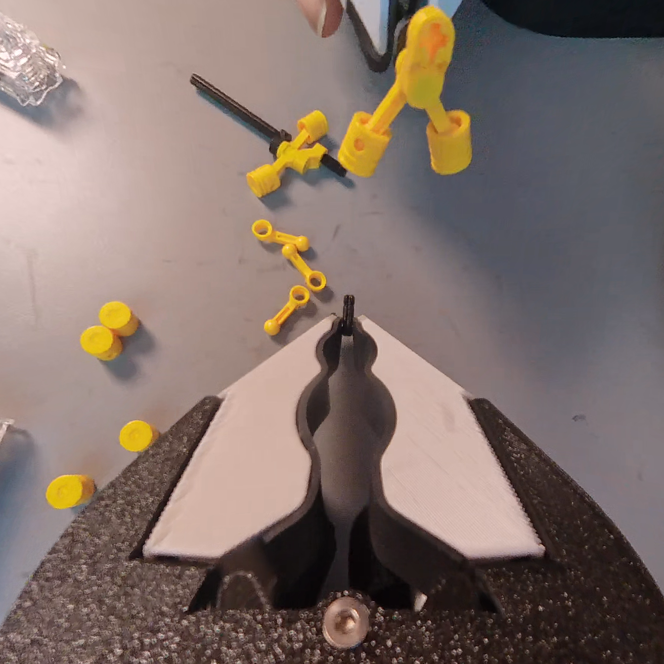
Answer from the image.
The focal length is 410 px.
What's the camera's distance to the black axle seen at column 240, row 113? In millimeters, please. It's roughly 182 mm from the lens.
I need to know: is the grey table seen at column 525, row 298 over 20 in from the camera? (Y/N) N
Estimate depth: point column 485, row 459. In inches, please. Approximately 3 in.
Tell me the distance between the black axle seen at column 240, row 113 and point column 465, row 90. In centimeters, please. Roughly 11 cm in a straight line.
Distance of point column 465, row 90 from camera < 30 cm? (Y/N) Y
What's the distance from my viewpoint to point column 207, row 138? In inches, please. Somewhere near 7 in.
